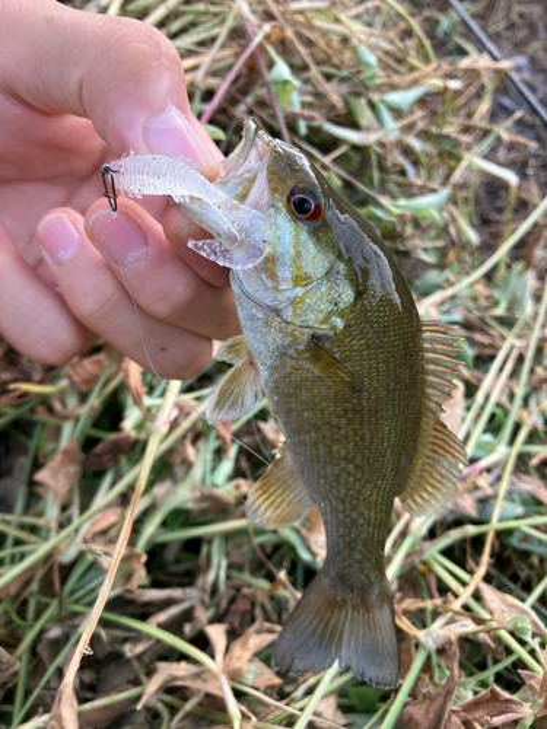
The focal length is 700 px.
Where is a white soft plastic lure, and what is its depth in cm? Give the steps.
Pixel: (199, 206)
Edges: (121, 158), (266, 252)
Size in the image = √((266 - 121)² + (252 - 158)²) = 173 px
Real size ≈ 4.5 cm
Depth = focal length · real size / size in the image = 700 · 4.5 / 173 = 18.2 cm
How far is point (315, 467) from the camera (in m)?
0.216
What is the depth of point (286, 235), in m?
0.191
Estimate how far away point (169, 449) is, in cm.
27.3
